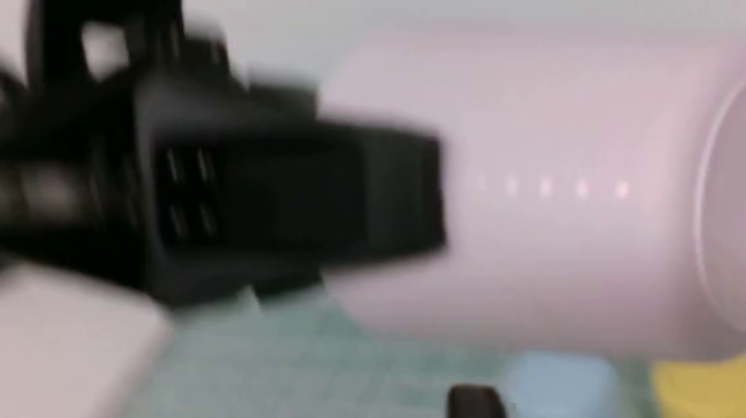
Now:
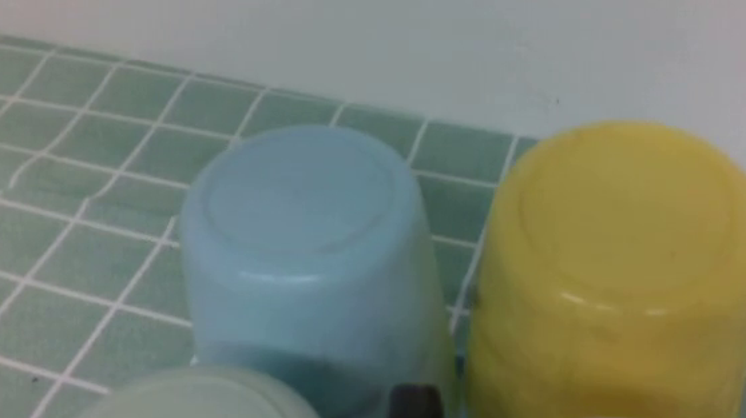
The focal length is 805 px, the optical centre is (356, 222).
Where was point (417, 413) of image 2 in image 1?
on the gripper
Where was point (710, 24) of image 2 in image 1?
out of view
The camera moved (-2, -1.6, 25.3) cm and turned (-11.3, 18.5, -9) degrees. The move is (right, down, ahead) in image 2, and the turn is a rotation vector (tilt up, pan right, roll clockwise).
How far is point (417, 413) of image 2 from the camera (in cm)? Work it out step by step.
In image 1: it moves with the camera, so can't triangulate
Depth ≈ 10.4 cm
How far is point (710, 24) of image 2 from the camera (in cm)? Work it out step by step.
In image 1: out of view, so can't triangulate
Depth ≈ 30.5 cm
